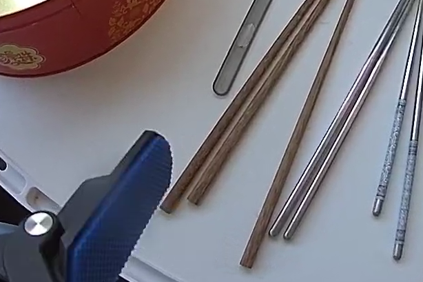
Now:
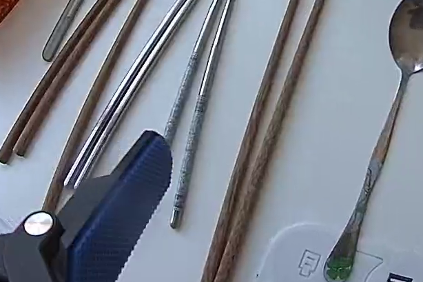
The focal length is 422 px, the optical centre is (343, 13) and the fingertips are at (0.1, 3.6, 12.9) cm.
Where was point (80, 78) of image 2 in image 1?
[269, 118]
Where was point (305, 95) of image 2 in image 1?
out of view
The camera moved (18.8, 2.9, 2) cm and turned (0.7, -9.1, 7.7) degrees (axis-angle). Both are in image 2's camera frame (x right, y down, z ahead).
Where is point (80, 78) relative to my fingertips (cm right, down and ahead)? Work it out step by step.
Same point in image 1: (269, 118)
Lens distortion: too large to triangulate
Depth by eye ≈ 24.9 cm
Right of the camera ≈ -18.3 cm
Down from the camera ≈ 4.5 cm
From the fingertips = (right, down, depth) - fingertips = (-18.3, 4.5, 24.9) - (0.1, 3.6, 12.9) = (-18.4, 0.9, 12.0) cm
If I closed now, would that point be between the fingertips? no
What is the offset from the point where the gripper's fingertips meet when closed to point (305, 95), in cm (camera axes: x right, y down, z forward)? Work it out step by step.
Same point in image 1: out of view, so can't triangulate
Depth by eye ≈ 24.8 cm
Right of the camera = (x - centre x) × depth / focal length = (305 - 343) × 24.8 / 422 = -2.2 cm
Down from the camera = (y - centre y) × depth / focal length = (95 - 13) × 24.8 / 422 = 4.8 cm
From the fingertips = (right, down, depth) - fingertips = (-2.2, 4.8, 24.8) - (0.1, 3.6, 12.9) = (-2.3, 1.2, 11.9) cm
If I closed now, would that point be between the fingertips? no
